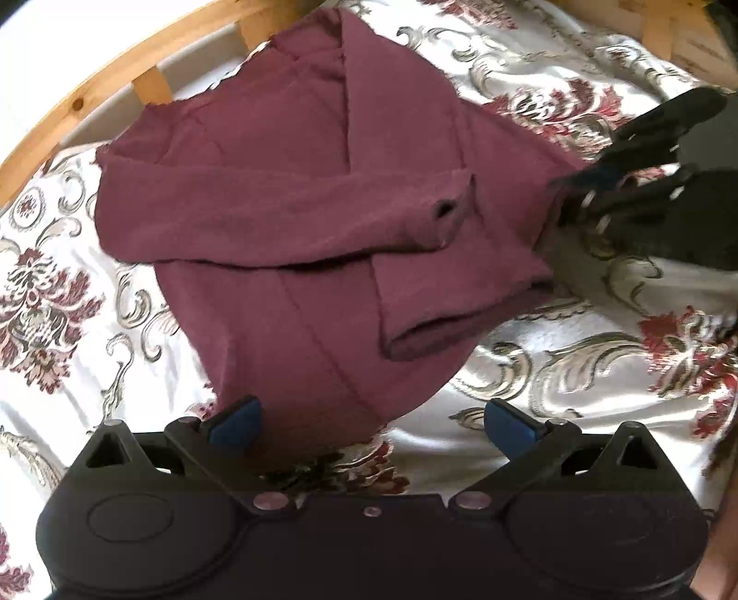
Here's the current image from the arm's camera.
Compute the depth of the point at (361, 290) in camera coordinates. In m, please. About 0.212 meters.
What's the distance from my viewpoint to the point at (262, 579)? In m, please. About 0.039 meters.
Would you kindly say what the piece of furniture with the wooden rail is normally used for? Sleeping or resting
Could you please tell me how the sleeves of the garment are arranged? Folded across its body
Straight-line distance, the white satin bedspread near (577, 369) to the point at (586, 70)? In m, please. About 0.372 meters.
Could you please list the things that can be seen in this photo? A maroon long-sleeved garment lies on a shiny white patterned fabric, with a curved wooden rail behind it, black gripper jaws at the bottom and another dark gripper-like object at the right.
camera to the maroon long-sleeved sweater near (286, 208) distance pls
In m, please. About 0.260 meters.
